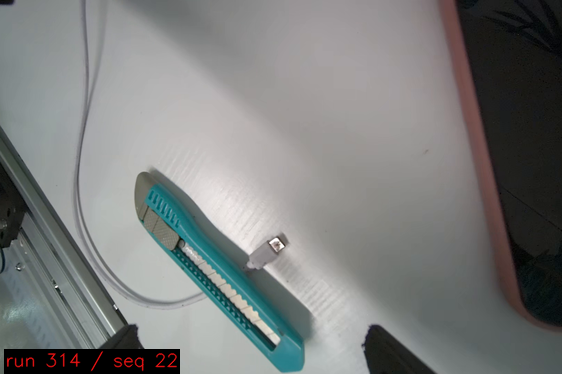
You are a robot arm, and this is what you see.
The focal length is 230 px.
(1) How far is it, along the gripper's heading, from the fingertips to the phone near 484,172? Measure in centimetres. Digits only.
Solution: 2.9
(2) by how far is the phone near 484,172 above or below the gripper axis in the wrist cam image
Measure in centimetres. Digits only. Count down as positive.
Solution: -5.6
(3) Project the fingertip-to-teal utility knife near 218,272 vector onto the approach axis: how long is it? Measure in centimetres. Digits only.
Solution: 5.2
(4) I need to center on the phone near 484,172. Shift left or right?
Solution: right
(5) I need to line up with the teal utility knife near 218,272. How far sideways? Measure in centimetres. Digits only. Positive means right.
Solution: -2.2
